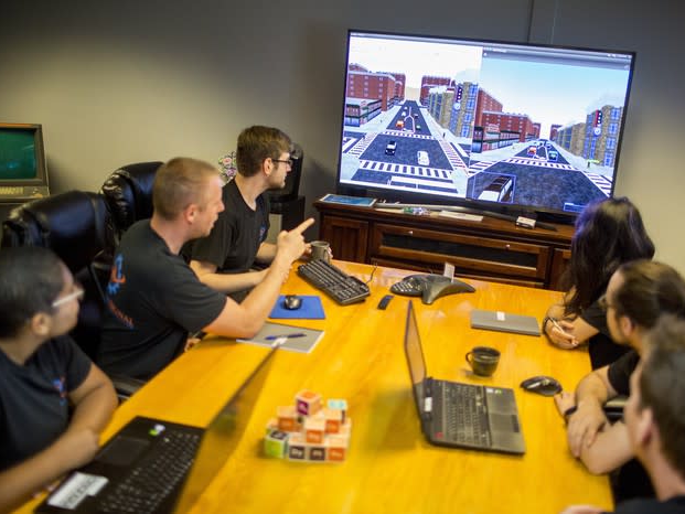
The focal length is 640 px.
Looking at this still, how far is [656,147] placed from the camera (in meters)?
3.89

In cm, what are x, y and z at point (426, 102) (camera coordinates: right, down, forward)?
(52, -96, 394)

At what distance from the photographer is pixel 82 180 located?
481cm

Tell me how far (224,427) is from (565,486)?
755mm

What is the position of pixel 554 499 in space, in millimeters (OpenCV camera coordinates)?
(447, 511, 1334)

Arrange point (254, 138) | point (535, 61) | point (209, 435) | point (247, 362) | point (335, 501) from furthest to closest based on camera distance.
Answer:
1. point (535, 61)
2. point (254, 138)
3. point (247, 362)
4. point (335, 501)
5. point (209, 435)

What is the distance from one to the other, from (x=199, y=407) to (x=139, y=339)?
0.50m

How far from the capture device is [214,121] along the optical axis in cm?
449

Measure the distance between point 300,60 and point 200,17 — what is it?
0.75 m

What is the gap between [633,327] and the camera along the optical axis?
161cm

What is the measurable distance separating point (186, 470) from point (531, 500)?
714 millimetres

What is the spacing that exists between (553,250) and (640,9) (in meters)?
1.54

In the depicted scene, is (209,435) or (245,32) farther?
(245,32)

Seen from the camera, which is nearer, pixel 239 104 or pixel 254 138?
pixel 254 138

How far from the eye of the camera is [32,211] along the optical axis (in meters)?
1.83

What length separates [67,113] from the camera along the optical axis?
472cm

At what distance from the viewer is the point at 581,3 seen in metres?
3.82

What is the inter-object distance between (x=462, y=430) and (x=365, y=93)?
2.84 m

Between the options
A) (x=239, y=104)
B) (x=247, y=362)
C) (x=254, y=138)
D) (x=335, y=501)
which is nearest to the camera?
(x=335, y=501)

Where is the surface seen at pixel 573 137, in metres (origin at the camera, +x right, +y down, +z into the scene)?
(1.38, -0.72, 3.78)

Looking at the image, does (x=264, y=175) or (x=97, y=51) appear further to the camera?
(x=97, y=51)

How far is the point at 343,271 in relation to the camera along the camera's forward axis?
2610 millimetres

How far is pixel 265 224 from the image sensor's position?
2919 mm
